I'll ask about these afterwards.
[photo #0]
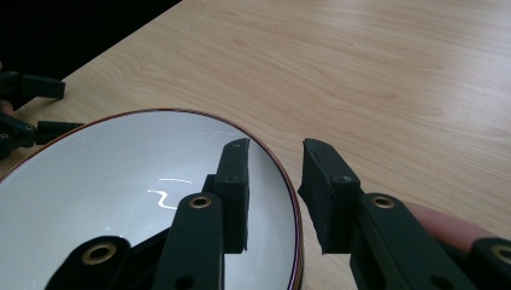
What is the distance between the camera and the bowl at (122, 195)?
About 18.4 cm
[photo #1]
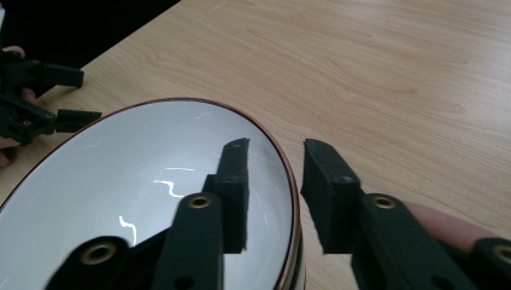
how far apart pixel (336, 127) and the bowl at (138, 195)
About 17.5 cm
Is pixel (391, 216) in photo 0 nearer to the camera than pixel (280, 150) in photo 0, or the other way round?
Pixel (391, 216) in photo 0
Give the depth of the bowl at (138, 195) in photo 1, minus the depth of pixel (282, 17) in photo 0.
-18.8 cm
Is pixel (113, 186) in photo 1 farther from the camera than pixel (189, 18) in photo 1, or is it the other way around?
Pixel (189, 18) in photo 1
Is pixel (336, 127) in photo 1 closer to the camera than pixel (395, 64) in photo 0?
Yes
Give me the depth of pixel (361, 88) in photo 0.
About 27.1 cm
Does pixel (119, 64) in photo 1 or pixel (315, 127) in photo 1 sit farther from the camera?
Pixel (119, 64) in photo 1
